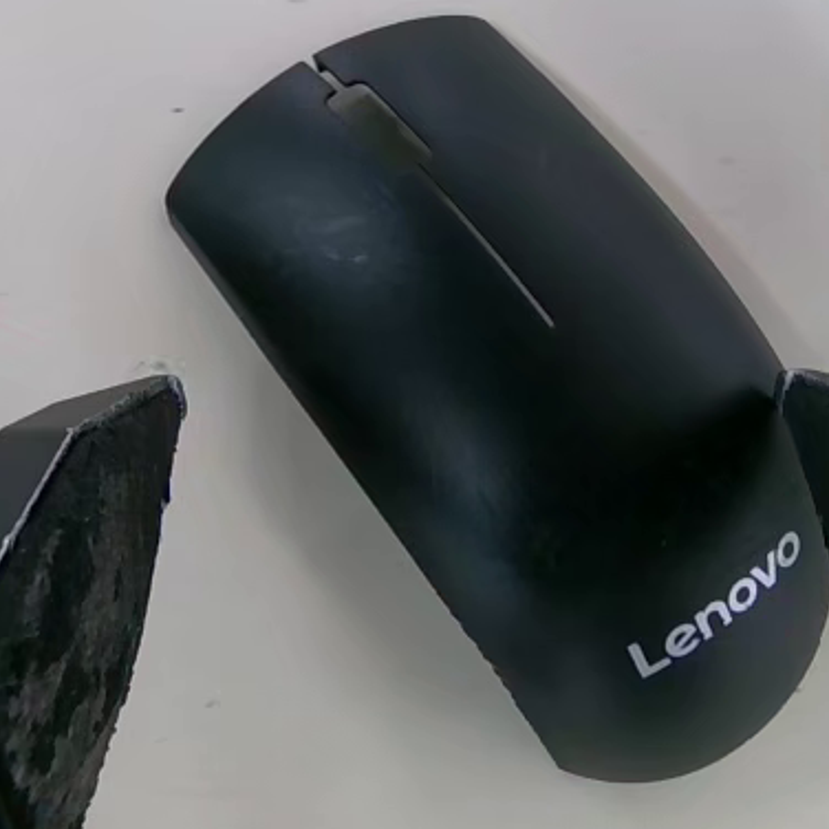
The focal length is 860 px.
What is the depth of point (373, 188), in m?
0.111
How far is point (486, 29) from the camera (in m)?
0.126
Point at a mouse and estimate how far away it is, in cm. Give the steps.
Position in the image: (508, 334)
Edges: (311, 59), (777, 713)
Apparent size = sqrt((777 - 311)^2 + (713 - 59)^2) = 803 px
Actual size ≈ 10.3 cm
Distance = focal length * actual size / apparent size = 860 * 10.3 / 803 = 11.0 cm
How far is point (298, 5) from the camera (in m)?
0.130
